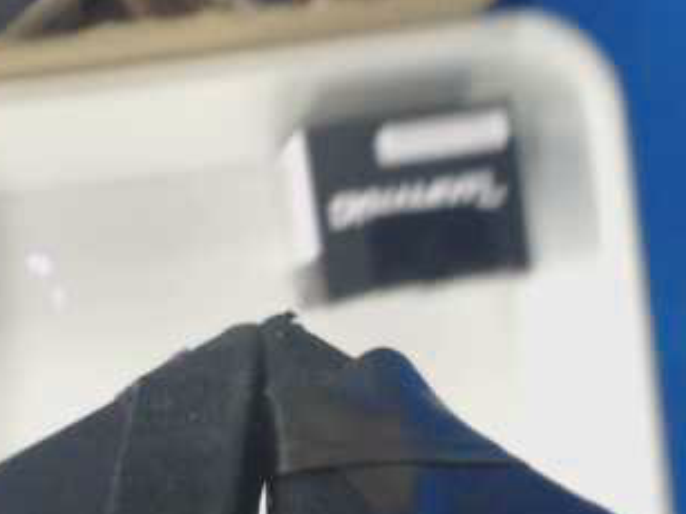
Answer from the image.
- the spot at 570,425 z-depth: 440 mm
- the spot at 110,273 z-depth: 432 mm
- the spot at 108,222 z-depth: 433 mm
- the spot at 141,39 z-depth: 373 mm
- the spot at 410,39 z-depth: 405 mm
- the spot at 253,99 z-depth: 409 mm
